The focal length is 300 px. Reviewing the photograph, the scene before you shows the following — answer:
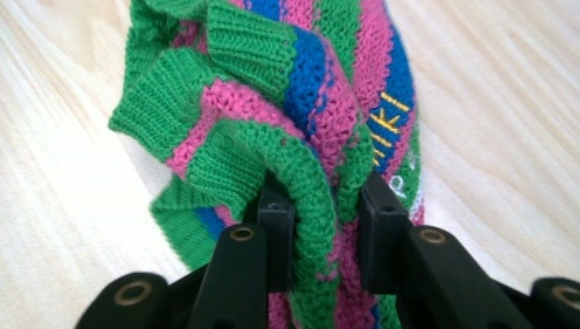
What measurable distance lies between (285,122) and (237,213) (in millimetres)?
36

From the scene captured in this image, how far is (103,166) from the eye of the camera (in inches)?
5.26

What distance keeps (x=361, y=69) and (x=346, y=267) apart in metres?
0.065

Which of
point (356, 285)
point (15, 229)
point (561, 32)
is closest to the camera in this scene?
point (356, 285)

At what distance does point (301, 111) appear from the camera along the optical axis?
0.270 feet

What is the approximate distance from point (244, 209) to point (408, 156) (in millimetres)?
61

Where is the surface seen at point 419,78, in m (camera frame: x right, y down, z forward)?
(0.064, -0.042, 0.147)

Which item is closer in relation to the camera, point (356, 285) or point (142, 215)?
point (356, 285)

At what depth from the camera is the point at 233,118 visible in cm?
8.0

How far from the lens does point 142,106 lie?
3.56 inches

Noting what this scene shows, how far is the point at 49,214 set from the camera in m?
0.129

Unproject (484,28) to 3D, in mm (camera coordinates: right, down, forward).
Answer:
(101, -71, 153)

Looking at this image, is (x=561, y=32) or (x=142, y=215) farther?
(x=561, y=32)

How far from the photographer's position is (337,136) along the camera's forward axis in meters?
0.083

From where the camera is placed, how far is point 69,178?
13.2 cm

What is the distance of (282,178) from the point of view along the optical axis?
0.254ft

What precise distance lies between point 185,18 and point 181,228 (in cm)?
7.1

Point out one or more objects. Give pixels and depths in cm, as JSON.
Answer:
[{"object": "knitted garment", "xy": [322, 103], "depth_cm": 8.1}]
